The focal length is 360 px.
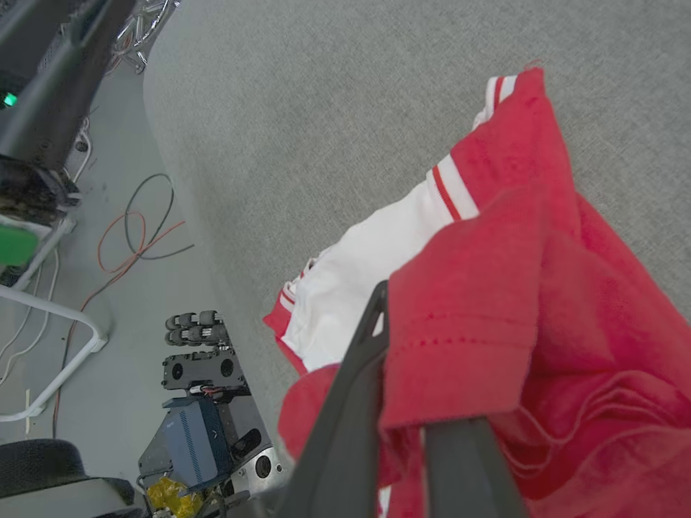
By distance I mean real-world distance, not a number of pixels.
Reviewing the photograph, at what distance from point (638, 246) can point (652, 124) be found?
2.07 inches

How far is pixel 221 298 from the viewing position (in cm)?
28.0

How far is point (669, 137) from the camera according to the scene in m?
0.126

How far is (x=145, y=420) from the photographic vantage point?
1.042m

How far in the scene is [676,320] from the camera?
0.114m

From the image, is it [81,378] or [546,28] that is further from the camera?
[81,378]

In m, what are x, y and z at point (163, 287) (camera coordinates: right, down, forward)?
(-0.551, 0.086, 1.142)

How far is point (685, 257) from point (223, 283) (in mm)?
274

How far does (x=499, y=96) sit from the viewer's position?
0.151m

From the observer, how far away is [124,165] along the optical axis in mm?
1497

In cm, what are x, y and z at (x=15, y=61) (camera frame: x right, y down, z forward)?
(-16.2, -9.7, 18.2)

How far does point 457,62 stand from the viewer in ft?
0.607

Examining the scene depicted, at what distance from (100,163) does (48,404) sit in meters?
0.974

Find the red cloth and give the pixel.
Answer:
[576,288]

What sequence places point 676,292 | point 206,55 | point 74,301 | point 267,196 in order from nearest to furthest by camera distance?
point 676,292
point 267,196
point 206,55
point 74,301

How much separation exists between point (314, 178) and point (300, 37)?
0.117 meters

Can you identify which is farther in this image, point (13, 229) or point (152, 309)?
point (152, 309)

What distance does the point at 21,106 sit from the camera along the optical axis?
151mm
